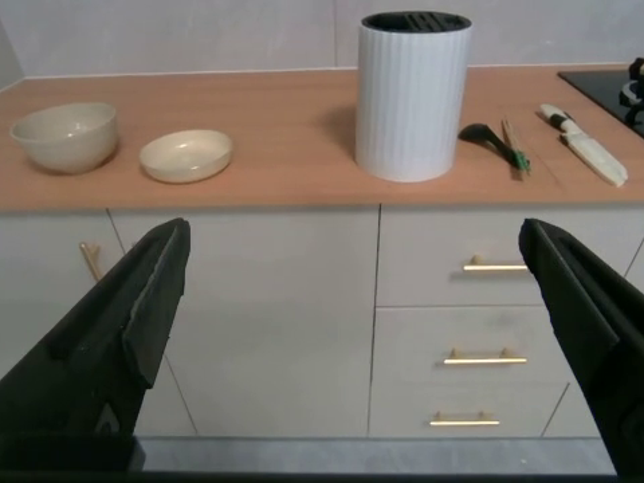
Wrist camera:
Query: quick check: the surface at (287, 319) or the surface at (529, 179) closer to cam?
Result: the surface at (529, 179)
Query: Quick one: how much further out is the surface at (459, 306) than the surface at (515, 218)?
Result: around 111 millimeters
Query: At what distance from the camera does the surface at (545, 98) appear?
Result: around 846 millimeters
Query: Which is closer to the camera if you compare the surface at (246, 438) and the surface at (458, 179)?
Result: the surface at (458, 179)
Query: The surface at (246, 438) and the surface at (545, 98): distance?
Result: around 1018 millimeters
